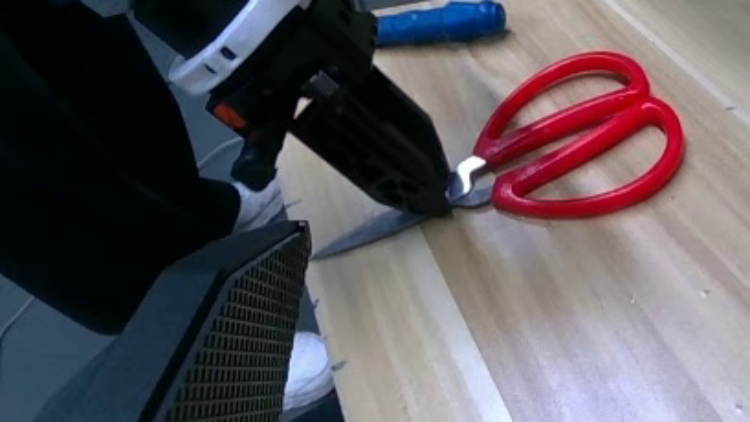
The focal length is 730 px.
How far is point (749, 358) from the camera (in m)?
0.24
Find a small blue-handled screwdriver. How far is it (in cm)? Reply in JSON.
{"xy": [461, 21], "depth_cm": 38.8}
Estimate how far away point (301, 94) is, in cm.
26.5
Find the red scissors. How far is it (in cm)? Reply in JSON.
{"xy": [620, 112], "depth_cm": 32.3}
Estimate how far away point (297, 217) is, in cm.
34.9
